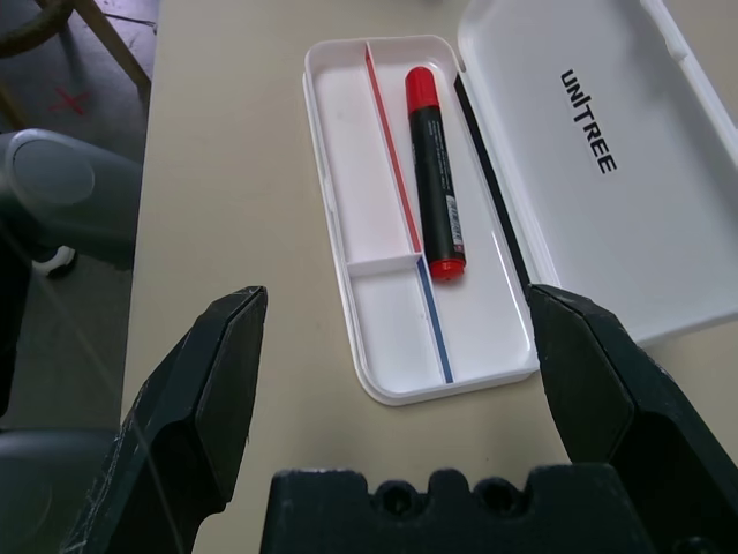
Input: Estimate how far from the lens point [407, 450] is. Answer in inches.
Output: Maybe 7.6 inches.
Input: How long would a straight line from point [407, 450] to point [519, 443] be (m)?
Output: Looks like 0.049 meters.
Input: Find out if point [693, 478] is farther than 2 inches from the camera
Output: Yes.
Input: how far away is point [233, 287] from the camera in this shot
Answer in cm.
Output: Maybe 21.4 centimeters.
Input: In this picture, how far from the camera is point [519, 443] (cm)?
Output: 19.7 centimeters, roughly.
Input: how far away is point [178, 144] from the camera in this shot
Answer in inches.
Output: Around 9.5 inches.
